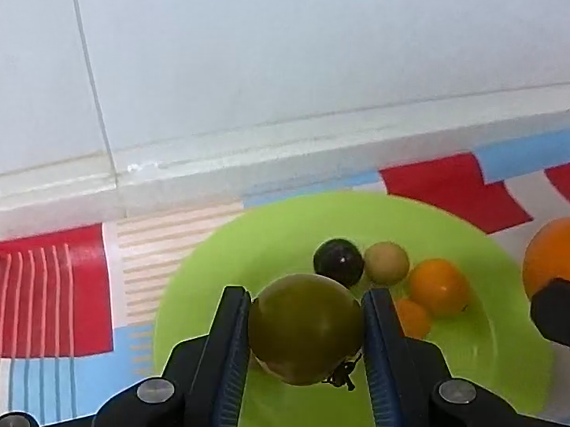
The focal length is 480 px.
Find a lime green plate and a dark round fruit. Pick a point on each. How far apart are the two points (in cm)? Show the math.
Lime green plate: pixel (508, 344), depth ≈ 24.1 cm
Dark round fruit: pixel (339, 262), depth ≈ 27.9 cm
Offset in the image plane ≈ 10.3 cm
Depth offset = 27.9 - 24.1 = 3.8 cm
Distance = √(offset in the image plane² + depth offset²) = √(10.3² + 3.8²) = 11.0 cm
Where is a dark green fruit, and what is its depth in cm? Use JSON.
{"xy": [306, 325], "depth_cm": 10.4}
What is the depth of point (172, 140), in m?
0.320
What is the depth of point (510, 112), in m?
0.384
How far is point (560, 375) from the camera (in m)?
0.235
